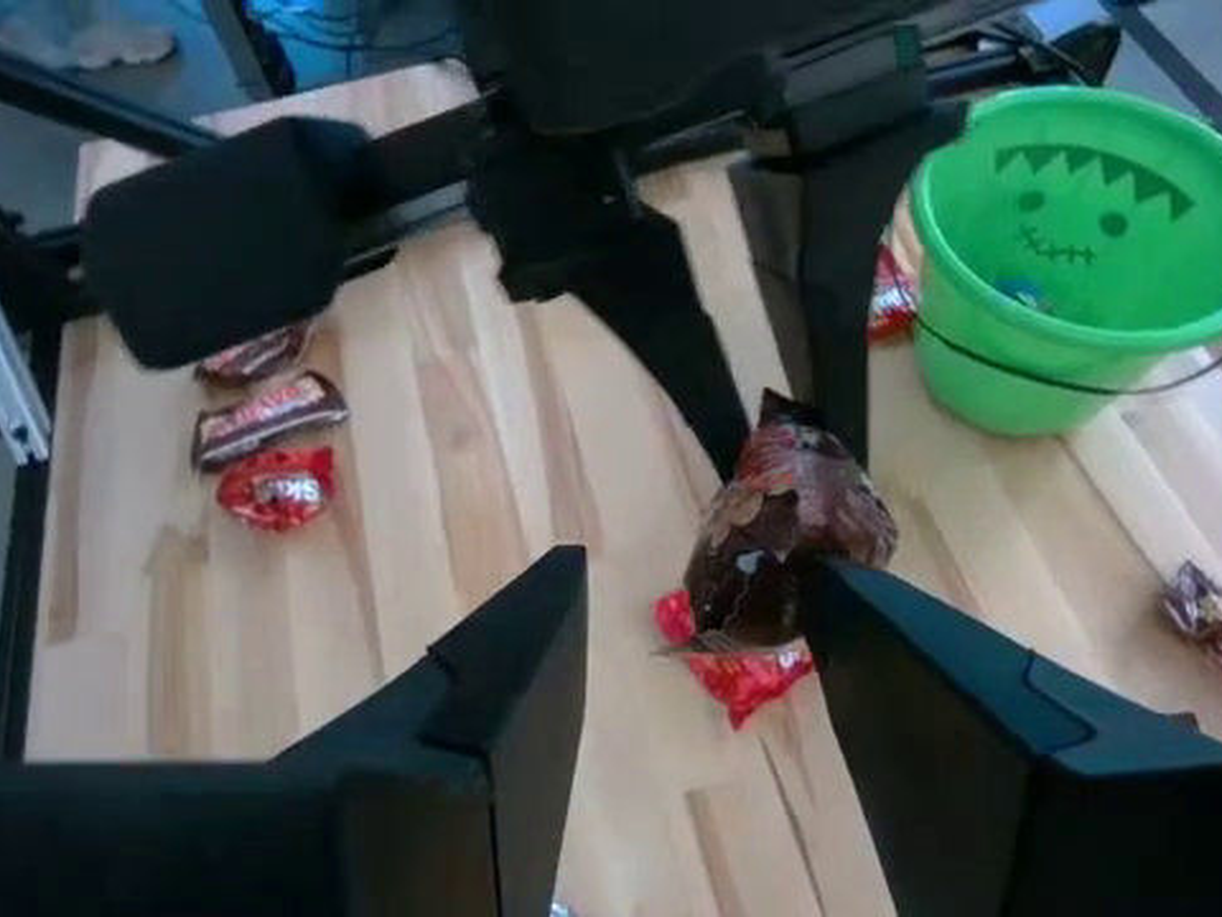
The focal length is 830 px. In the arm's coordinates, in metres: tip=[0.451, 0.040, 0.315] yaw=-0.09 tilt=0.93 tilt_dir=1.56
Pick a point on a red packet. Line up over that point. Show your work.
Red packet: at (747, 678)
Spot straight below the gripper: (727, 631)
Gap right in the picture ≈ 0.007 m
Gap up in the picture ≈ 0.081 m, ignoring height (the point only appears below the landing spot because of the viewpoint)
Picture right, in the arm's axes = (cos(yaw), sin(yaw)) = (cos(-0.09), sin(-0.09)) = (0.996, -0.090)
Picture up, in the arm's axes = (-sin(yaw), cos(yaw)) = (0.090, 0.996)
Move = gap right × picture right + gap up × picture up = 0.007 × (0.996, -0.090) + 0.081 × (0.090, 0.996) = (0.014, 0.080) m
Target = tip + move = (0.451, 0.040) + (0.014, 0.080) = (0.465, 0.120) m
Length of the move = √(0.014² + 0.080²) = 0.081 m
Already lined up (within 0.02 m)? 0.081 ≥ 0.02, so no
